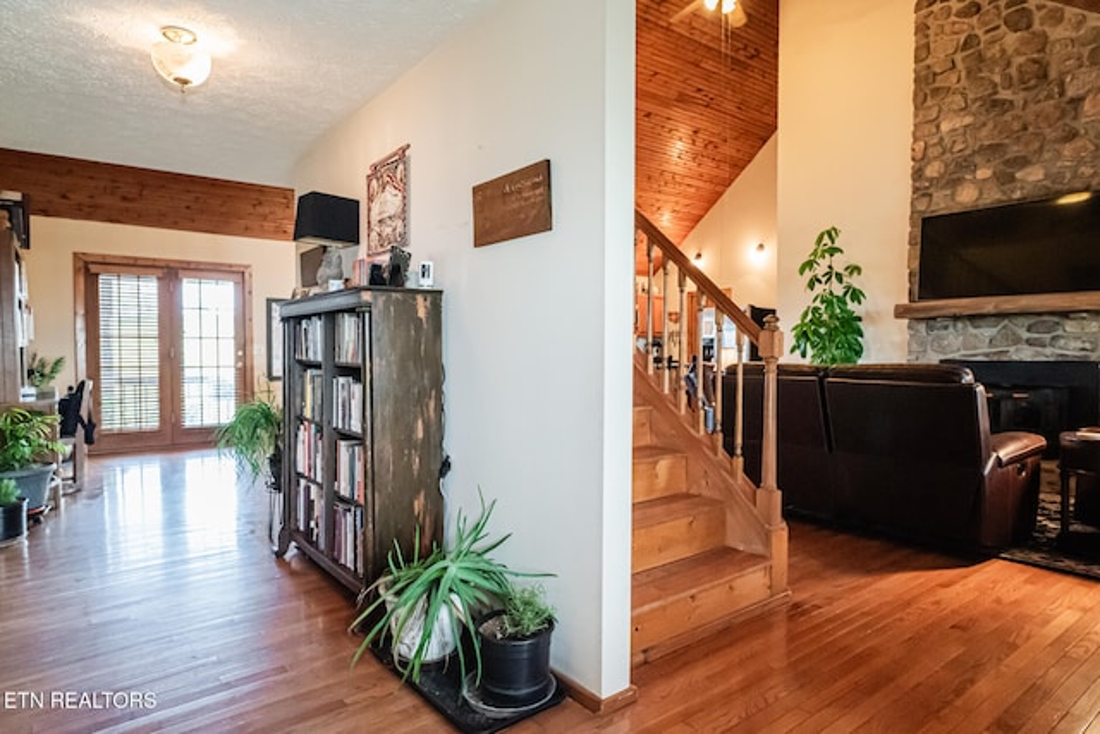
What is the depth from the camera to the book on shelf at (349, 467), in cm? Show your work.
Edges: (351, 440), (349, 498)
True size across the line of sight ≈ 25.2 cm
Apparent size = √((351 - 349)² + (498 - 440)²) = 58 px
Focal length ≈ 620 px
Depth = focal length × true size / apparent size = 620 × 25.2 / 58 = 269.4 cm
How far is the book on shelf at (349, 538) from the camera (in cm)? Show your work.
Edges: (349, 504), (348, 568)
True size across the line of sight ≈ 27.9 cm
Apparent size = √((349 - 348)² + (568 - 504)²) = 64 px
Depth = focal length × true size / apparent size = 620 × 27.9 / 64 = 270.3 cm
